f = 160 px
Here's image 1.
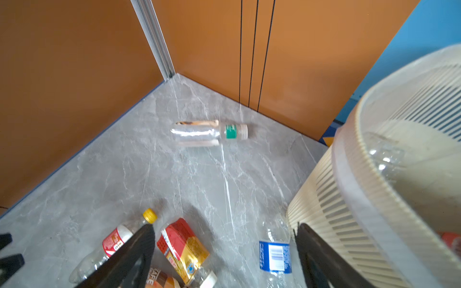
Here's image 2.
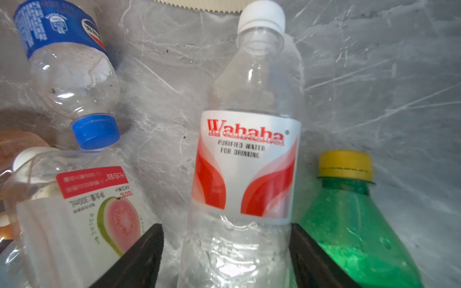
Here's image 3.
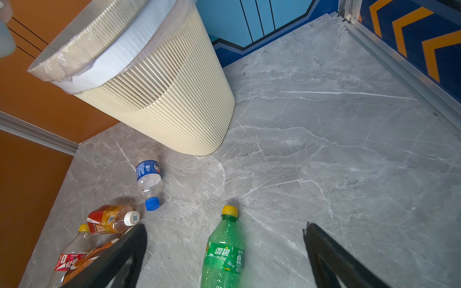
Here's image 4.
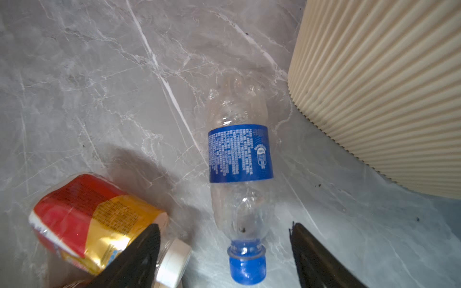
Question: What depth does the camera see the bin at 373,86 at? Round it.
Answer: Around 4 in.

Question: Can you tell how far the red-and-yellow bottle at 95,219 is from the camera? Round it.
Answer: Around 5 in.

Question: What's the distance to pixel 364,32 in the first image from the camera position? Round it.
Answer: Around 10 in.

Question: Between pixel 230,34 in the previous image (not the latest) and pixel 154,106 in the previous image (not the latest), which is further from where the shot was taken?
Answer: Pixel 230,34 in the previous image (not the latest).

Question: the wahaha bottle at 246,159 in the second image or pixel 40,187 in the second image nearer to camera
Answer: The wahaha bottle at 246,159 in the second image.

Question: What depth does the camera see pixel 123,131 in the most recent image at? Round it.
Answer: Around 8 in.

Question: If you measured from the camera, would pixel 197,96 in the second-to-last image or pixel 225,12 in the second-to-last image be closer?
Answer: Pixel 197,96 in the second-to-last image.

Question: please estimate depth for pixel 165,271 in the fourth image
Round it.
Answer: Around 5 in.

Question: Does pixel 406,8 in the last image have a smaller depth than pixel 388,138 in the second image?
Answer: Yes.

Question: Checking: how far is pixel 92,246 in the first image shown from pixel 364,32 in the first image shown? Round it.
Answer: Around 26 in.

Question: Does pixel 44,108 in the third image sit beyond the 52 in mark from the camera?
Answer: No.

